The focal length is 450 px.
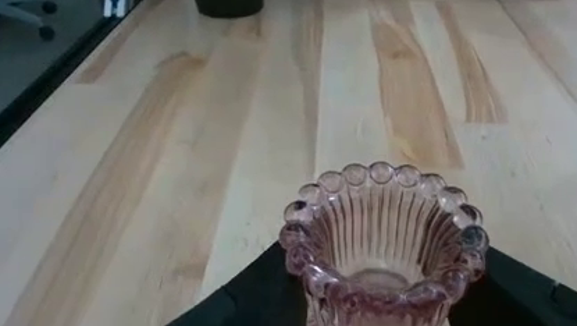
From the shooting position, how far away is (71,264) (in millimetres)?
214

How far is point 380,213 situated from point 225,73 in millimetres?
275

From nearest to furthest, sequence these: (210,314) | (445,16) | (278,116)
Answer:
(210,314), (278,116), (445,16)

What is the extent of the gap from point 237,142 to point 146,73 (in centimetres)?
12.1

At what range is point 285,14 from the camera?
1.474 ft

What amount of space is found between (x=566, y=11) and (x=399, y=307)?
0.489m

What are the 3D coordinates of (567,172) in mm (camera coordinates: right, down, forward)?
(162, 5, 247)

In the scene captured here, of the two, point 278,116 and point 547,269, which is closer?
point 547,269

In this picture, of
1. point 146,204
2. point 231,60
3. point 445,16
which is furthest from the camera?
point 445,16

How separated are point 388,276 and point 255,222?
12.8cm

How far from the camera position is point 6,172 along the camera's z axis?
10.62 inches

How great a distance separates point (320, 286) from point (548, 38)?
41.4 centimetres

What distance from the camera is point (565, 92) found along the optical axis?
0.316m

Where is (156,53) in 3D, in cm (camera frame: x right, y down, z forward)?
(-10.6, -8.9, 38.7)

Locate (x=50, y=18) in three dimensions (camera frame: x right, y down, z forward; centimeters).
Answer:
(-132.3, -80.5, 272.8)

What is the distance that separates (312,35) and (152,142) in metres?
0.189

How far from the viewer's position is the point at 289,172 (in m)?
0.259

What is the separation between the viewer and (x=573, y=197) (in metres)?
0.230

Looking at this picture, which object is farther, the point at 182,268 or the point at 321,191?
the point at 182,268

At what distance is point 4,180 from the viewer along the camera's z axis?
0.264 meters

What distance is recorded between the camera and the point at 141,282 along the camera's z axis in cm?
20.4

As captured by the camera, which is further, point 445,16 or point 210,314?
point 445,16

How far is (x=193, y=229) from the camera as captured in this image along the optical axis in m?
0.228
